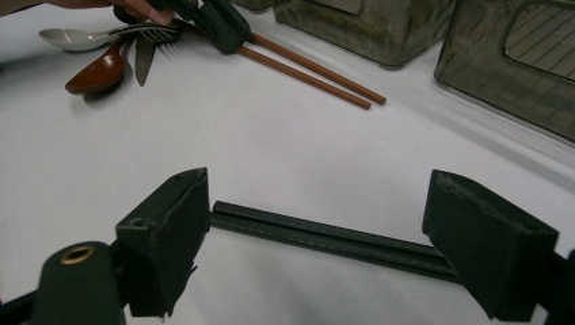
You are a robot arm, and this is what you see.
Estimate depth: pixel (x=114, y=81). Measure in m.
0.244 metres
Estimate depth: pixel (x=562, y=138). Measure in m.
0.158 metres
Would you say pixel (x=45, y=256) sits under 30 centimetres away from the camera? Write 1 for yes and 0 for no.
1
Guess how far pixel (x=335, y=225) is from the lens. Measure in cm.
14.3 centimetres
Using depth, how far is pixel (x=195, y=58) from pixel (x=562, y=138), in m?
0.270 metres
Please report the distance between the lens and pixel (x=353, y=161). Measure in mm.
167 millimetres
